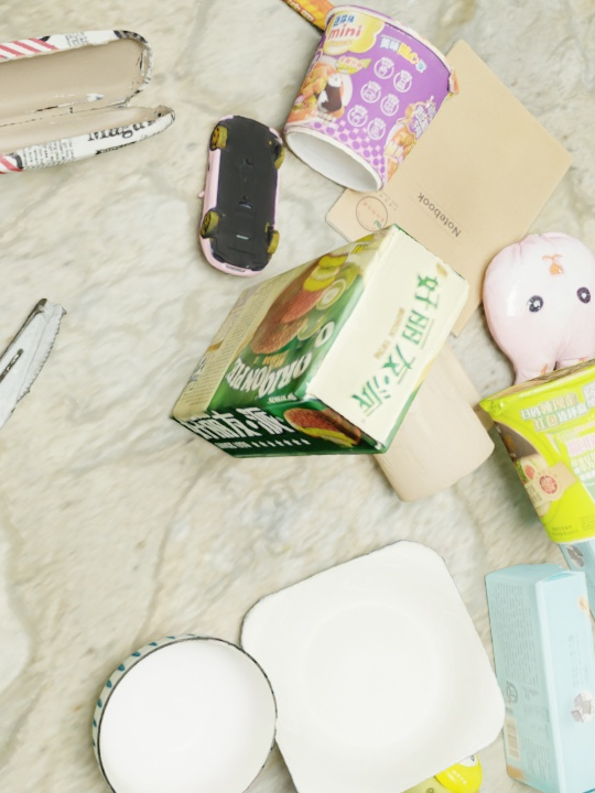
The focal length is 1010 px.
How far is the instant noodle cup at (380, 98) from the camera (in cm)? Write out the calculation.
Endpoints: (400, 23), (299, 159)
Actual size ≈ 12.5 cm
Size in pixels = √((400 − 299)² + (159 − 23)²) = 169 px
Distance from the camera = focal length × actual size / size in pixels = 1010 × 12.5 / 169 = 74.7 cm
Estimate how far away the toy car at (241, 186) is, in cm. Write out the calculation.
Endpoints: (251, 118), (234, 275)
Actual size ≈ 11.4 cm
Size in pixels = √((251 − 234)² + (275 − 118)²) = 158 px
Distance from the camera = focal length × actual size / size in pixels = 1010 × 11.4 / 158 = 72.9 cm
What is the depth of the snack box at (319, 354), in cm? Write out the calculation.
Endpoints: (397, 226), (258, 456)
Actual size ≈ 16.9 cm
Size in pixels = √((397 − 258)² + (456 − 226)²) = 269 px
Distance from the camera = focal length × actual size / size in pixels = 1010 × 16.9 / 269 = 63.5 cm
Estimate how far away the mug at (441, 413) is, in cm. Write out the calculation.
Endpoints: (429, 368), (485, 462)
Actual size ≈ 8.3 cm
Size in pixels = √((485 − 429)² + (462 − 368)²) = 109 px
Distance from the camera = focal length × actual size / size in pixels = 1010 × 8.3 / 109 = 76.9 cm
